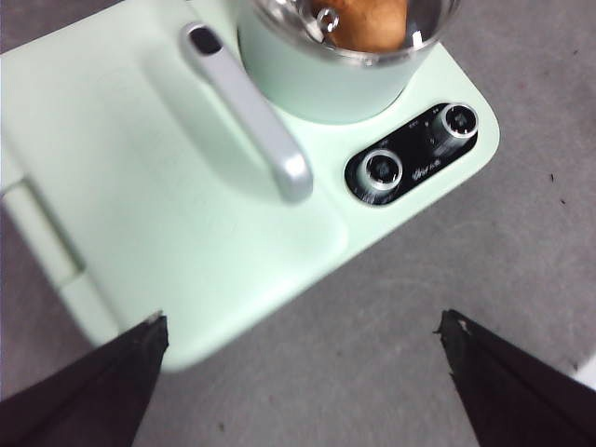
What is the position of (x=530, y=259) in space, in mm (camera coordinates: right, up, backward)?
(218, -34, -412)

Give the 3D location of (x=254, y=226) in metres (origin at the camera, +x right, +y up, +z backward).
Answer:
(-0.035, -0.002, -0.290)

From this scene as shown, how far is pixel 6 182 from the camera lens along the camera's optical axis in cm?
28.5

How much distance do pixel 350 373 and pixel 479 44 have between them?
14.84 inches

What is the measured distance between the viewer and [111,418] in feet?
0.310

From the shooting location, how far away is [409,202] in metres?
0.347

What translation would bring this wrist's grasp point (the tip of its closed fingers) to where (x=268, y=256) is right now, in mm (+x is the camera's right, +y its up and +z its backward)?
(-26, 7, -163)

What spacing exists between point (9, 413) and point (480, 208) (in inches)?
16.32

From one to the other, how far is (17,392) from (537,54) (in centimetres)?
59.8

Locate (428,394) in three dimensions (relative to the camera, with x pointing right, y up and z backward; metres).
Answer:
(0.106, -0.147, -0.365)

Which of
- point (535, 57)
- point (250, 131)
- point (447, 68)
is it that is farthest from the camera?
point (535, 57)

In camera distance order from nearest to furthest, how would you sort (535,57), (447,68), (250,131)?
(250,131), (447,68), (535,57)

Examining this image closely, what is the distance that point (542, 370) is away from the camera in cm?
8.6

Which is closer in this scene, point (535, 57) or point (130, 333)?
point (130, 333)

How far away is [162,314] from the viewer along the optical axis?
0.262 meters

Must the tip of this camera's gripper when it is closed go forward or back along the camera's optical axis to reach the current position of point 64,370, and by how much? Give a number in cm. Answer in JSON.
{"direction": "back", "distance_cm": 3.2}

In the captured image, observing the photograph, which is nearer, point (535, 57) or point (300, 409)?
point (300, 409)

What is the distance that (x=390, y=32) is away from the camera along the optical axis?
29.4cm

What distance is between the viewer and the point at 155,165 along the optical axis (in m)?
0.291

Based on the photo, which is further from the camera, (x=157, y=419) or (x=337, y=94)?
(x=157, y=419)

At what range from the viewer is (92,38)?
1.009 feet

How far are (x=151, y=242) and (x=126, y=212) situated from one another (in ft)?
0.086

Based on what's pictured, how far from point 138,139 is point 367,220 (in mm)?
179

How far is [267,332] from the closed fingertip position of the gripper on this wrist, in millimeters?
247

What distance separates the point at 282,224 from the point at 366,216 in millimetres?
79

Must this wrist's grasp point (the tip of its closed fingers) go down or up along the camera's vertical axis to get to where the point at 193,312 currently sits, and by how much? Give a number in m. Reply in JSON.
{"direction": "down", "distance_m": 0.027}

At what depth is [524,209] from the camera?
0.426 meters
